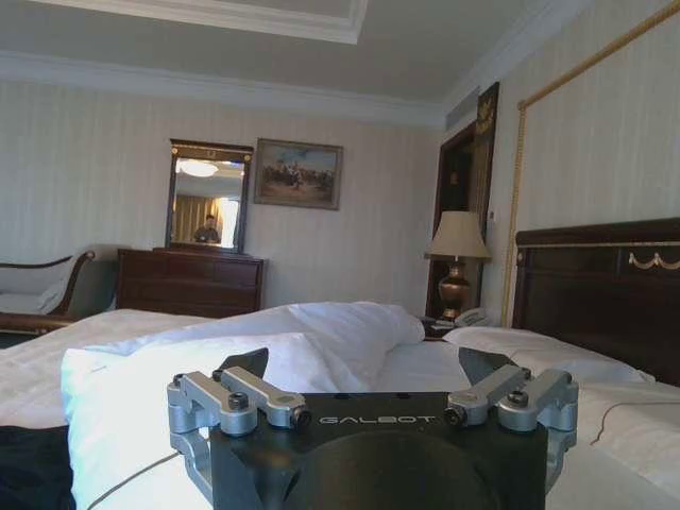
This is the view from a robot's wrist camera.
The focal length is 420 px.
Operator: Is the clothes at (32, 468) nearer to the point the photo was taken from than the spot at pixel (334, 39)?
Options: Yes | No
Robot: Yes
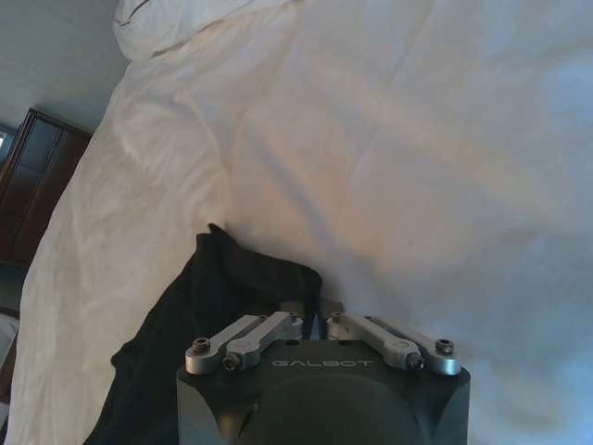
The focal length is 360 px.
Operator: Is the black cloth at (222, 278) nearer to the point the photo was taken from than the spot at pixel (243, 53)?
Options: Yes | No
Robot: Yes
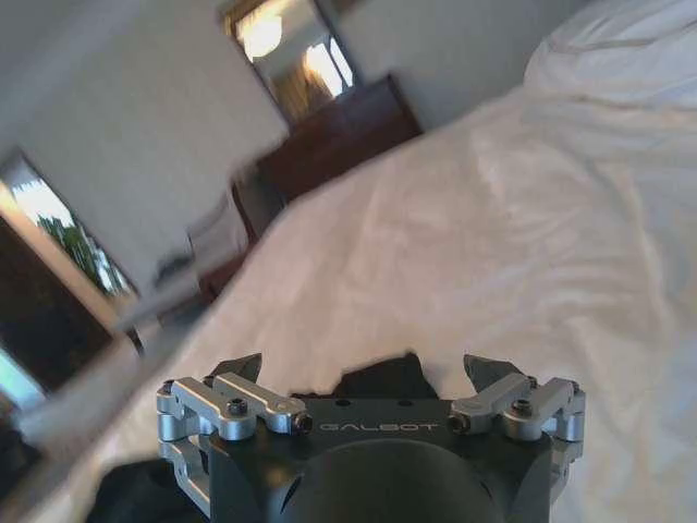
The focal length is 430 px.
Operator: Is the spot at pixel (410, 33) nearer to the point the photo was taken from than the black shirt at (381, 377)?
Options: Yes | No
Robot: No
